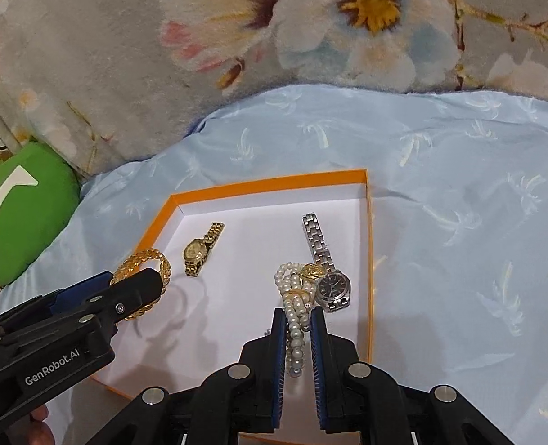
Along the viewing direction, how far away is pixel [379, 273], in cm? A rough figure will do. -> approximately 18cm
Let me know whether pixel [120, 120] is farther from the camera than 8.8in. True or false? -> true
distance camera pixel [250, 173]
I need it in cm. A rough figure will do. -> approximately 29cm
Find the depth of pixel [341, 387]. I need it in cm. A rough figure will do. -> approximately 6cm
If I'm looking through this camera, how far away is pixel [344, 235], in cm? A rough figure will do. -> approximately 21cm
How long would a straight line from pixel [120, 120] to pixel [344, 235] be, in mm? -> approximately 405mm
